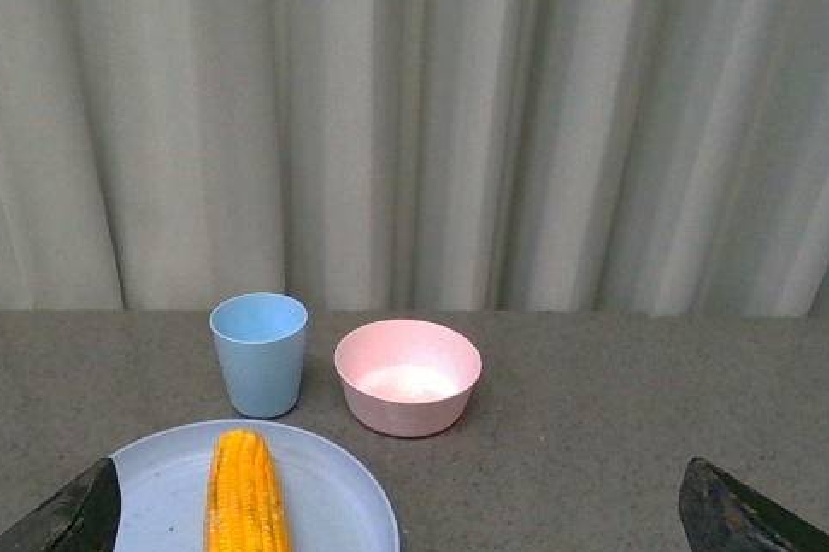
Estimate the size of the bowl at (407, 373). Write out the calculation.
True size: about 11.3 cm
Edge pixels: (341, 378), (477, 378)
Size in pixels = 477 - 341 = 136 px
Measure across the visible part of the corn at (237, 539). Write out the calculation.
True size: about 4.7 cm
Edge pixels: (205, 539), (288, 539)
Size in pixels = 288 - 205 = 83 px
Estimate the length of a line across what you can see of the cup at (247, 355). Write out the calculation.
True size: about 6.5 cm
Edge pixels: (217, 355), (301, 355)
Size in pixels = 301 - 217 = 84 px
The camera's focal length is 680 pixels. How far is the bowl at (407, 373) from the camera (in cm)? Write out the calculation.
Depth = focal length * true size / size in pixels = 680 * 11.3 / 136 = 56.5 cm
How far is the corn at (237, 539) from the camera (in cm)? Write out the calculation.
Depth = focal length * true size / size in pixels = 680 * 4.7 / 83 = 38.5 cm
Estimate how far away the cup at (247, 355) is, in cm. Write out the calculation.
Depth = focal length * true size / size in pixels = 680 * 6.5 / 84 = 52.6 cm
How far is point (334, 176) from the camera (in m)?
0.66
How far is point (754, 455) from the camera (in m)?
0.52
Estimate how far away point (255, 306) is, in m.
0.58
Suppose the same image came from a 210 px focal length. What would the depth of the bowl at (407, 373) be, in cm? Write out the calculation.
Depth = focal length * true size / size in pixels = 210 * 11.3 / 136 = 17.4 cm
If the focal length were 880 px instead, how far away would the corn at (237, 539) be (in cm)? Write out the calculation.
Depth = focal length * true size / size in pixels = 880 * 4.7 / 83 = 49.8 cm
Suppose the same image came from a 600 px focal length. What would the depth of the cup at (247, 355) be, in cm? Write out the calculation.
Depth = focal length * true size / size in pixels = 600 * 6.5 / 84 = 46.4 cm
